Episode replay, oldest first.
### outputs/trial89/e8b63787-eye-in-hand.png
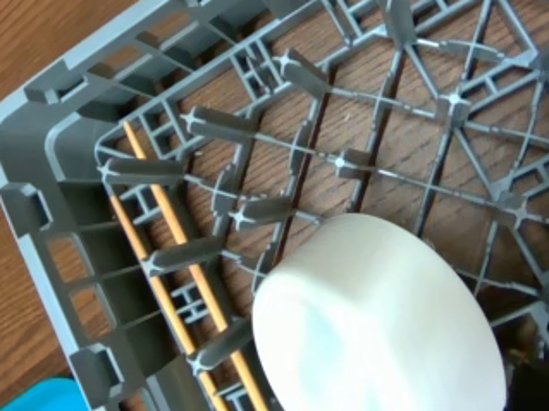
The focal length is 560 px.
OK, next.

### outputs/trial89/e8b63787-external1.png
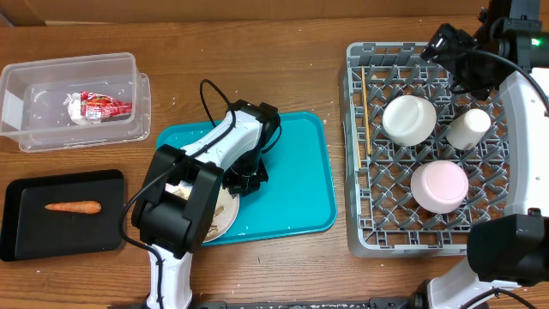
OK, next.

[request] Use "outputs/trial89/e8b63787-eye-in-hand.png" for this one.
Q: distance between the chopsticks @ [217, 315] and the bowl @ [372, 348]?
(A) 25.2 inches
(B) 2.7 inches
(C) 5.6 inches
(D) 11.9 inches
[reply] (C)
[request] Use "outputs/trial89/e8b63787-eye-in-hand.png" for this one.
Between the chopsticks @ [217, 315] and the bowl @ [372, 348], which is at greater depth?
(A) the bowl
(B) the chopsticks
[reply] (B)
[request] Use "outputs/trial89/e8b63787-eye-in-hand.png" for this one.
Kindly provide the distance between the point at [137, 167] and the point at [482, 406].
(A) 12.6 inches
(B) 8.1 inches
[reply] (B)
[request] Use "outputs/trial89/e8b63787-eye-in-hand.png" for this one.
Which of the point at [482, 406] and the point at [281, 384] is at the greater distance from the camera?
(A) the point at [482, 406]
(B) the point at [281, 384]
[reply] (B)
